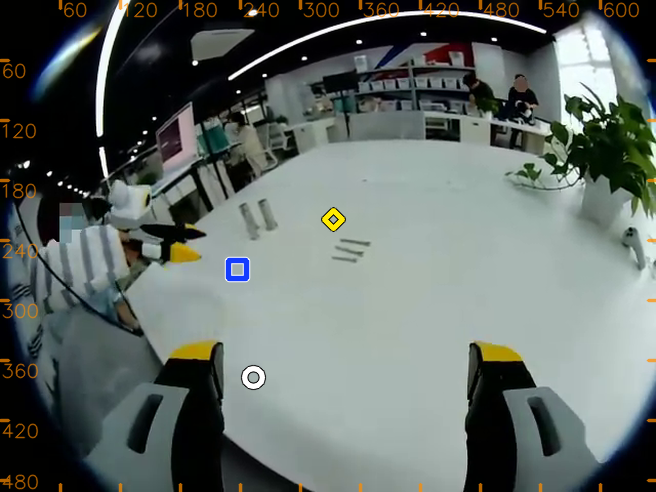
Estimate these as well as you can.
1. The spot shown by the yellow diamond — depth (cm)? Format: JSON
{"answer_cm": 42.1}
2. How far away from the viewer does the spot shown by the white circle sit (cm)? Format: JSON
{"answer_cm": 19.3}
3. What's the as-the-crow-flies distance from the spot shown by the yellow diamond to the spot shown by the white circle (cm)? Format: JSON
{"answer_cm": 31.3}
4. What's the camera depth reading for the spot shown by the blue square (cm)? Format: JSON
{"answer_cm": 35.4}
